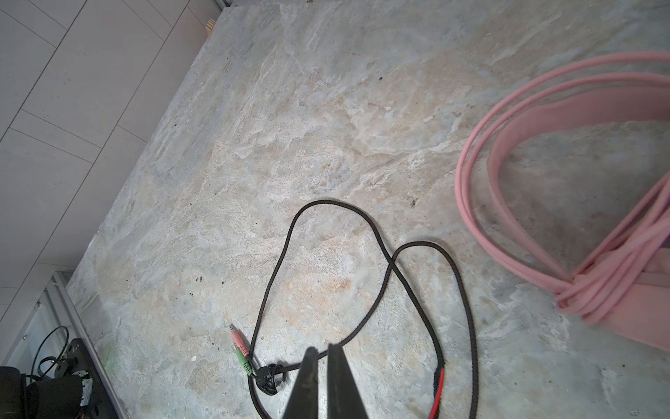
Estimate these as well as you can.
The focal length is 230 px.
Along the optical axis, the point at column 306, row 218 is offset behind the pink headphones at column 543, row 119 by 11.8 centimeters.
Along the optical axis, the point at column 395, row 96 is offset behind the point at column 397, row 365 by 8.0 centimeters.
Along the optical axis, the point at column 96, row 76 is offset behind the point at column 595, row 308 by 34.5 centimeters.
